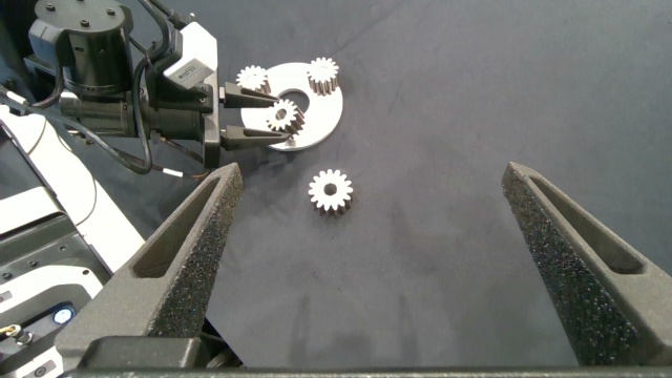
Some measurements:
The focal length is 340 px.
What's the distance from my viewpoint to the spot at pixel (167, 69), in centimeters?
Answer: 27.7 cm
Is the spot at pixel (462, 110) or the spot at pixel (521, 172) the nearer one?
Answer: The spot at pixel (521, 172)
camera to the spot at pixel (404, 309) longer than camera to the spot at pixel (432, 68)? True or false?
Answer: False
For this image, determine the depth of the spot at pixel (621, 159). Use centimeters.
Answer: 41.5 cm
